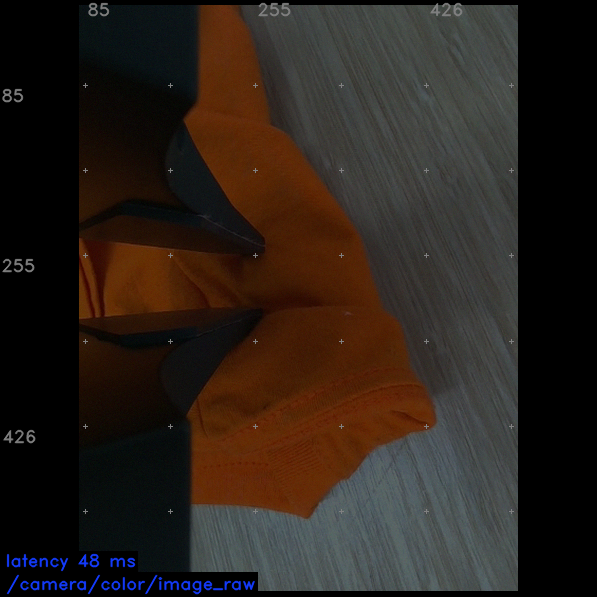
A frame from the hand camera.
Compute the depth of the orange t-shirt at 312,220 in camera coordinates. About 13.8 centimetres.
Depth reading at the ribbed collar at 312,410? About 10.7 centimetres.
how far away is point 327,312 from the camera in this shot About 11.6 centimetres.
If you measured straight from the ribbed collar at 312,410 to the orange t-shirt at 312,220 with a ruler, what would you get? About 6.3 centimetres.
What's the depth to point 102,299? About 16.4 centimetres.
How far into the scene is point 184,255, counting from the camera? About 15.0 centimetres.
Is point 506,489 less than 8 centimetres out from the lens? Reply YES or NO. NO.
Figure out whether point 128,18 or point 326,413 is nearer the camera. Point 128,18.
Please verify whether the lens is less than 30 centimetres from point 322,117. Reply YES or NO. YES.
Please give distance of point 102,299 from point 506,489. About 15.5 centimetres.
